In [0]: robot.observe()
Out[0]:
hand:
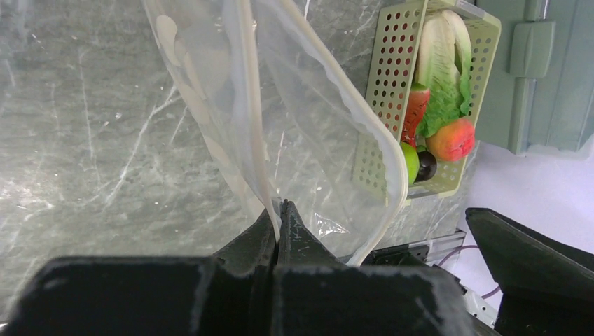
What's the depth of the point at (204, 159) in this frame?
About 35.5 centimeters

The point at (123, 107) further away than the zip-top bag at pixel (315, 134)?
No

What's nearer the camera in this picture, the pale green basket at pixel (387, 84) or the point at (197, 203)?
The point at (197, 203)

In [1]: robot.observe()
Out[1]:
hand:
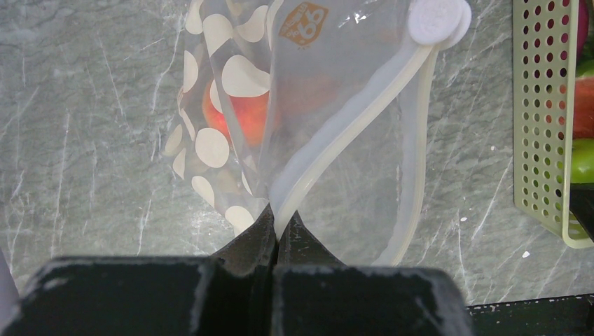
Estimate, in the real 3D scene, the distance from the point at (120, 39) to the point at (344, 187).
About 30.0 centimeters

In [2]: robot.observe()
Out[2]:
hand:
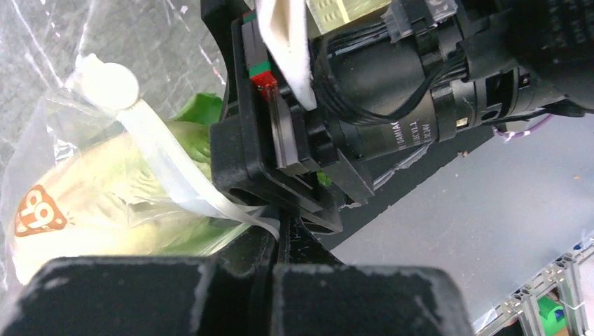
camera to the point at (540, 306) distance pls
About 68.1 centimeters

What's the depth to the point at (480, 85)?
About 9.9 centimeters

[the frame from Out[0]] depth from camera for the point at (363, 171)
About 47.3 centimeters

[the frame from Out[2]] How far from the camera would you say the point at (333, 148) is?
About 9.6 centimeters

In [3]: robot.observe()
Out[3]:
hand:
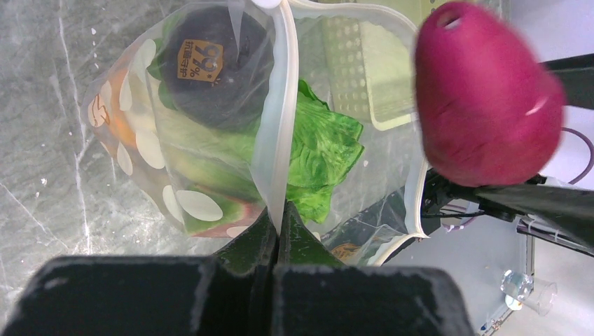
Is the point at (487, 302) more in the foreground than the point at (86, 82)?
No

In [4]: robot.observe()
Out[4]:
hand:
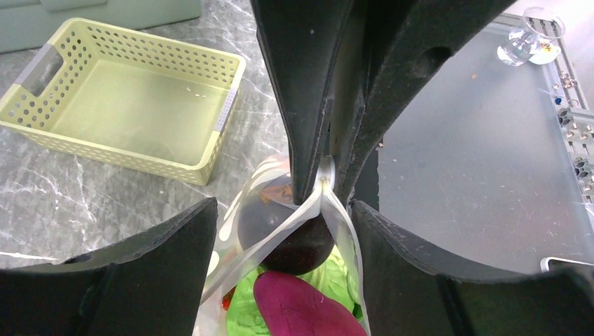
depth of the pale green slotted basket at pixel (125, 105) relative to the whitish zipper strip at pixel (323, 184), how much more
About 39.9 centimeters

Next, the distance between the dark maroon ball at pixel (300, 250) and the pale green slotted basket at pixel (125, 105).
About 49.0 centimeters

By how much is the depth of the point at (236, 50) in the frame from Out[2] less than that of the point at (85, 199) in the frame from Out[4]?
34.3 centimeters

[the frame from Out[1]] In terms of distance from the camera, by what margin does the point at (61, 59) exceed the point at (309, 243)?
About 23.3 centimeters

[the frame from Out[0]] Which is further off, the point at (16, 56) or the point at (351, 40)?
The point at (351, 40)

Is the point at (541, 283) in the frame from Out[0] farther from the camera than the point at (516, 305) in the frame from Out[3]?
No

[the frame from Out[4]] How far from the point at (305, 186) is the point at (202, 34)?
About 59.5 centimeters

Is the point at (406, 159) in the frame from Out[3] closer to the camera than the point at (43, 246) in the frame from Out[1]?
No

